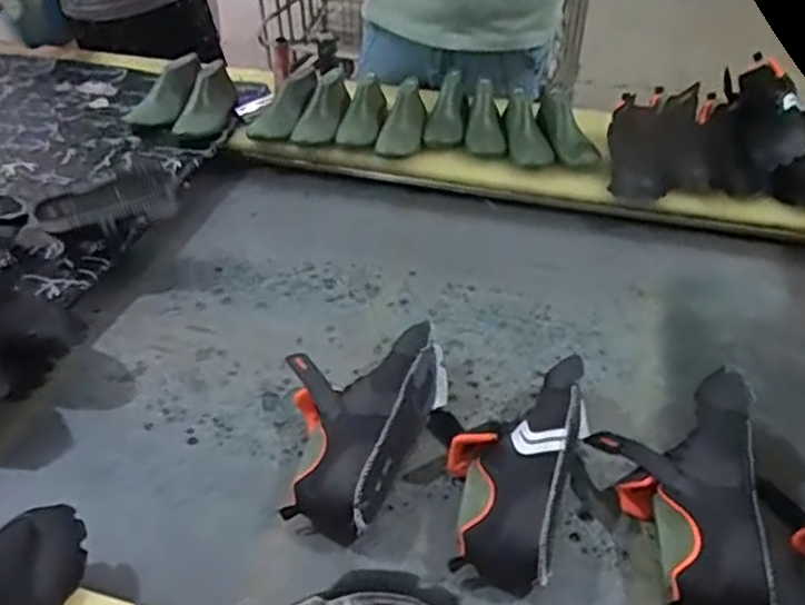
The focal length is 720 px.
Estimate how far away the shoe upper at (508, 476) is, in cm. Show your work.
Edges: (578, 354), (513, 596)
Real size ≈ 26.2 cm
Apparent size = √((578 − 513)² + (596 − 354)²) = 251 px
Depth = focal length × real size ÷ apparent size = 720 × 26.2 ÷ 251 = 75.2 cm
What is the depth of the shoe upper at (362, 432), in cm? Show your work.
Edges: (429, 322), (283, 518)
Real size ≈ 26.5 cm
Apparent size = √((429 − 283)² + (518 − 322)²) = 244 px
Depth = focal length × real size ÷ apparent size = 720 × 26.5 ÷ 244 = 78.2 cm
